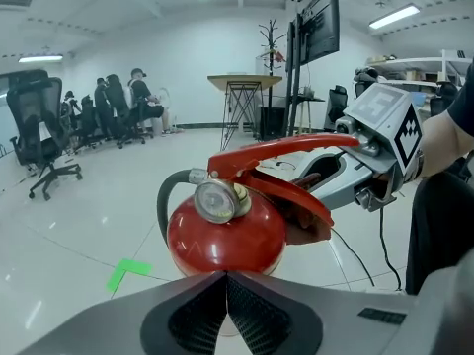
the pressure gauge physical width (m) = 0.034
